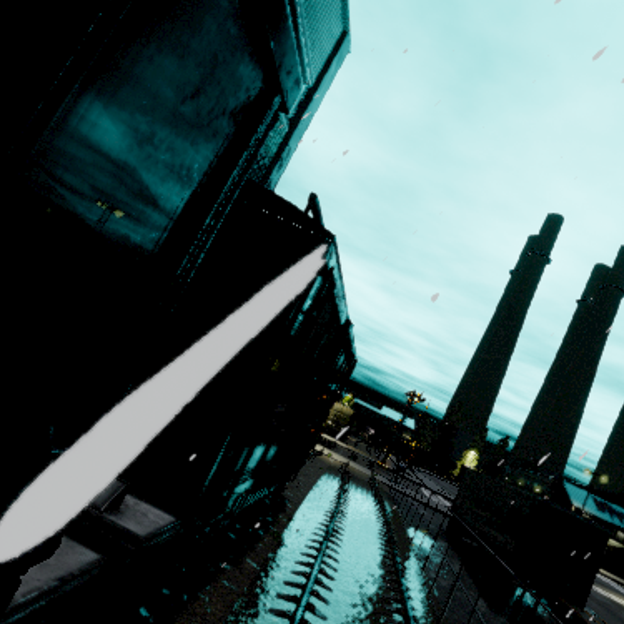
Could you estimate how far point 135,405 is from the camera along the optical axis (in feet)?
1.03

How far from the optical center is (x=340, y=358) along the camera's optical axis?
12667 millimetres

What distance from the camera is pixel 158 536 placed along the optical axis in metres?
5.12

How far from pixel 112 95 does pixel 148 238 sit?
76cm

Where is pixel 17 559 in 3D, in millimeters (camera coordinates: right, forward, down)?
(-1311, 2529, 1120)

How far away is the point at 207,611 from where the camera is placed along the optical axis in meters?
7.57

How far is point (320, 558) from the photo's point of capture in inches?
450

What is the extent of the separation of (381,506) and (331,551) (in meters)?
12.2

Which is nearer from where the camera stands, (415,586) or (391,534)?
(415,586)

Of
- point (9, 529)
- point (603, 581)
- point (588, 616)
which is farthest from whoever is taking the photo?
point (603, 581)

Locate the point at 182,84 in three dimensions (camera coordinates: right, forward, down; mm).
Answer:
(-531, 2302, -954)

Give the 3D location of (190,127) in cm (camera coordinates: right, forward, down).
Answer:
(-54, 250, -84)

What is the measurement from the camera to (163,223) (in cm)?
266

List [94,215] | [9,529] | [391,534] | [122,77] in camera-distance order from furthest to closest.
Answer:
[391,534], [94,215], [122,77], [9,529]

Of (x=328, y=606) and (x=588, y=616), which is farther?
(x=588, y=616)

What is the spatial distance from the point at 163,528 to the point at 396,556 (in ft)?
38.4

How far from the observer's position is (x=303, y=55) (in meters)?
3.13

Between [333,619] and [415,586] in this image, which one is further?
[415,586]

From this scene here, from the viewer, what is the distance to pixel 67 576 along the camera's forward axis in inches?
140

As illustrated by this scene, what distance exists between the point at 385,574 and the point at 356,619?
4.18 m

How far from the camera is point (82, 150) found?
1948 millimetres

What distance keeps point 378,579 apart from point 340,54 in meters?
16.6

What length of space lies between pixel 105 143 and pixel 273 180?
1645 cm
